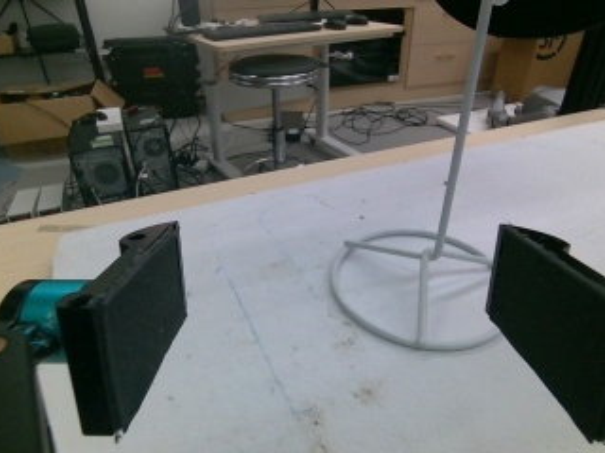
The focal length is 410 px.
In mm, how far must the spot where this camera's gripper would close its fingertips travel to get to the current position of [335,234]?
271

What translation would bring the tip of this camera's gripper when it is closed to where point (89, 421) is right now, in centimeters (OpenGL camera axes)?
(-4.5, -2.6, 4.4)

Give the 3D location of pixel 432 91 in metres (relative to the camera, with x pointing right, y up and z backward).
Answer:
(0.928, 0.971, -2.951)

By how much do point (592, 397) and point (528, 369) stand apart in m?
0.208

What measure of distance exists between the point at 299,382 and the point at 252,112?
2547 mm

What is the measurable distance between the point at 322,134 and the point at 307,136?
135 millimetres

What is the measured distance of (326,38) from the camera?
1.471 m

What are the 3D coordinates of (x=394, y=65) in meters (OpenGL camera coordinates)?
(0.631, 1.116, -2.832)

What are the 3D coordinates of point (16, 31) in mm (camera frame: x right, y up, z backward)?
(-1748, 1195, -2459)

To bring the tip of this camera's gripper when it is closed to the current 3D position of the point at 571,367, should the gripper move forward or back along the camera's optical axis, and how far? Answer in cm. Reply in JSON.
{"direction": "back", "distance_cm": 3.8}

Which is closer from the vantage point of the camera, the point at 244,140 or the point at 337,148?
the point at 337,148

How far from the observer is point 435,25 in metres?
2.708

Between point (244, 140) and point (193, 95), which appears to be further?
point (193, 95)

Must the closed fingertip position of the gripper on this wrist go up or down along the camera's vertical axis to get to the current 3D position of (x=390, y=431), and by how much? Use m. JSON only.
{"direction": "down", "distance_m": 0.101}

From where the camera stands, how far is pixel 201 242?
375 millimetres

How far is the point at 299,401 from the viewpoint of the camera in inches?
9.23

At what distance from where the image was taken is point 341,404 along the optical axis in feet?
0.760

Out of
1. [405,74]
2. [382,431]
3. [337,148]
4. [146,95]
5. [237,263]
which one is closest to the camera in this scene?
[382,431]

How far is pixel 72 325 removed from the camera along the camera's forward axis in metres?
0.064

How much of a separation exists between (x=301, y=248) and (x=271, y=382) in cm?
14.3

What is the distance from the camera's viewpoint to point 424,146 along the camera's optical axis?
609mm

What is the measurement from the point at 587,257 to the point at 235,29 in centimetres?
146.3

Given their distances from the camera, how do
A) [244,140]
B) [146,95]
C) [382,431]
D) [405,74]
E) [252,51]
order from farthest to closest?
[405,74], [146,95], [244,140], [252,51], [382,431]

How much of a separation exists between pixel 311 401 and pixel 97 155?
1.383m

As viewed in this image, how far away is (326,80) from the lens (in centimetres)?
200.8

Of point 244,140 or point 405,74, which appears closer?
point 244,140

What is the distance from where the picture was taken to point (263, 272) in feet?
1.102
